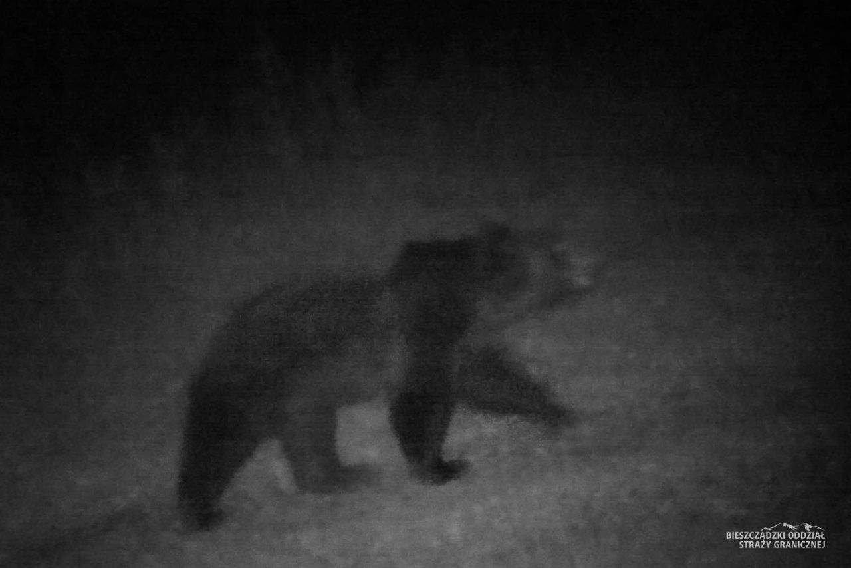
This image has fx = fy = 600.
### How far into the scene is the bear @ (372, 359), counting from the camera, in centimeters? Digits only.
221.9

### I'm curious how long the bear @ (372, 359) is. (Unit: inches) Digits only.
63.0

